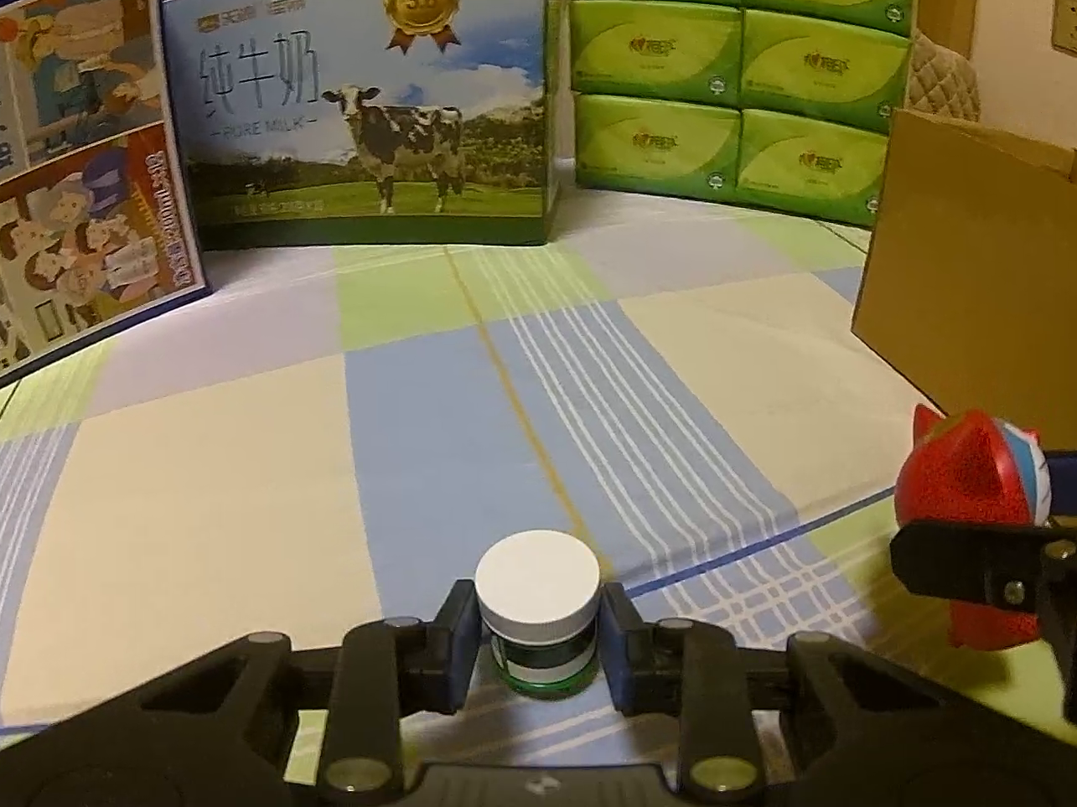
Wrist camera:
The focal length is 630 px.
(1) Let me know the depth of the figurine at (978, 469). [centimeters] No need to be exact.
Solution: Roughly 12 centimeters from the viewpoint.
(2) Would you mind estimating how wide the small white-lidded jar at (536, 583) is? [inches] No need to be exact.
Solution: About 1 inch, judging by the image.
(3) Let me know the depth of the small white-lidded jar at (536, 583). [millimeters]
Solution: Close to 135 millimeters.
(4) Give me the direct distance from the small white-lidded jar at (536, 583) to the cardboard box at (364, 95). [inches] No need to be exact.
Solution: About 13 inches apart.
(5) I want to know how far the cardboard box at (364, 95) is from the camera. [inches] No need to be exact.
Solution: Approximately 13 inches.
